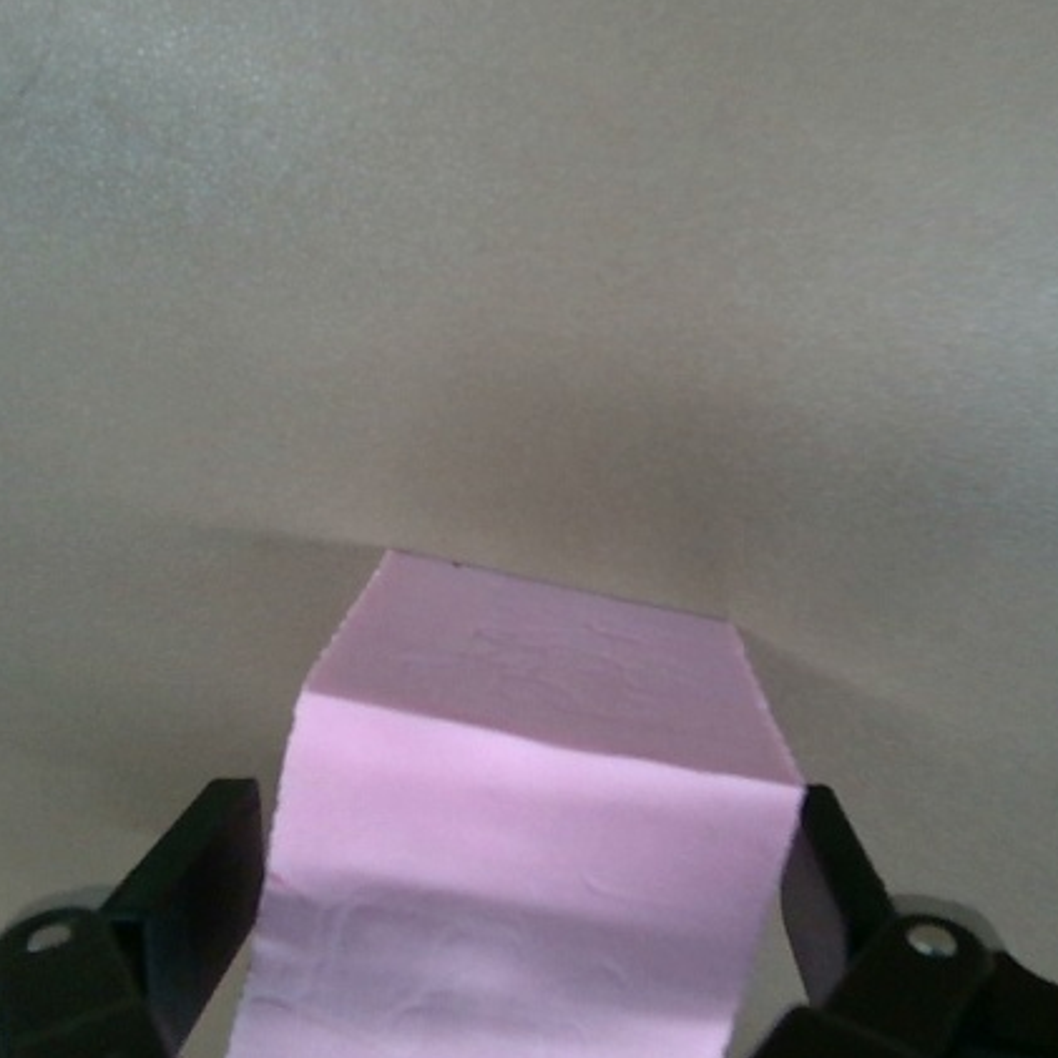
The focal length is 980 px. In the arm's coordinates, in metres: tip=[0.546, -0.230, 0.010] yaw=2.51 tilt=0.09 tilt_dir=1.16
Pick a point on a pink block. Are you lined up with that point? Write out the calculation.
Pink block: pixel (523, 873)
Spot straight below the gripper: (519, 845)
Gap right in the image ≈ 0.003 m
Gap up in the image ≈ 0.022 m (measured in the arm's xy plane; from this camera angle, the point appears below the landing spot)
Image right, in the arm's axes = (cos(yaw), sin(yaw)) = (cos(2.51), sin(2.51)) = (-0.807, 0.590)
Image up, in the arm's axes = (-sin(yaw), cos(yaw)) = (-0.590, -0.807)
Move = gap right * image right + gap up * image up = 0.003 * (-0.807, 0.590) + 0.022 * (-0.590, -0.807) = (-0.015, -0.016) m
Goal = tip + move = (0.546, -0.230) + (-0.015, -0.016) = (0.531, -0.246) m
Distance to move = sqrt((-0.015)^2 + (-0.016)^2) = 0.022 m
Lined up (within 0.02 m)? 0.022 >= 0.02, so no
